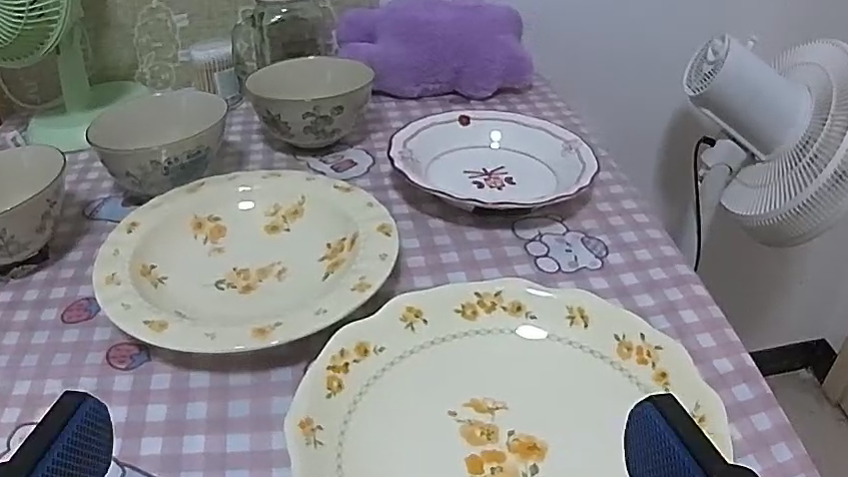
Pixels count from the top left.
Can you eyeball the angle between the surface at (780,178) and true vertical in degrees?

28

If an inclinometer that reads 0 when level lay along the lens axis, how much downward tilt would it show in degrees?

34

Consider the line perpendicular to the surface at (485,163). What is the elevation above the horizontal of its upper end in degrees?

86

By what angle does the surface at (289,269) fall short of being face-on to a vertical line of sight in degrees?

5

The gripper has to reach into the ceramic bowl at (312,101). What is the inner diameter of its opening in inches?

4

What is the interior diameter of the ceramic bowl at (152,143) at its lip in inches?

5

